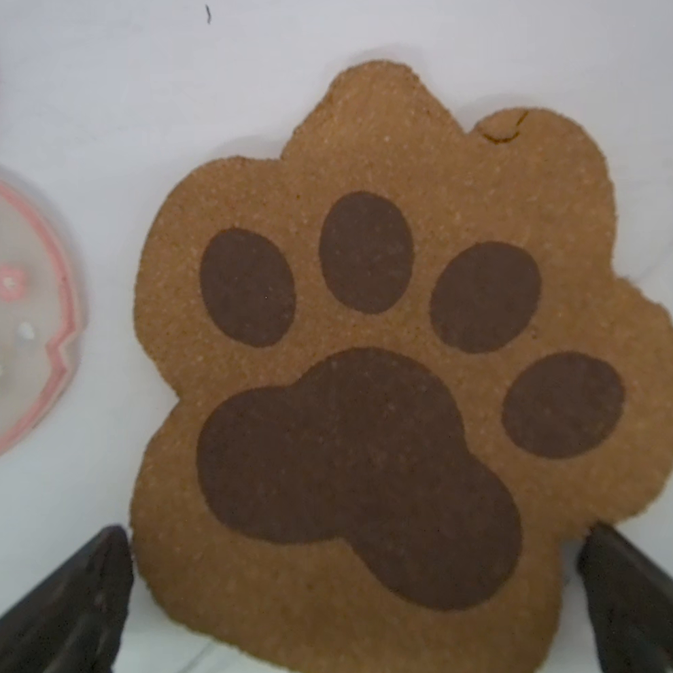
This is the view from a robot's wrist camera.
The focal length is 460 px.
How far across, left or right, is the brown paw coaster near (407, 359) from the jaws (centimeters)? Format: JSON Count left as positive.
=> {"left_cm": -1.3}
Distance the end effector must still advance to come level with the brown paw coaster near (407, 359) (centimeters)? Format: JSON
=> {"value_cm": 1.8}
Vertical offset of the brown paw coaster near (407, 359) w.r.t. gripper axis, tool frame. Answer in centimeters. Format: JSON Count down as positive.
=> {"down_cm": -3.3}
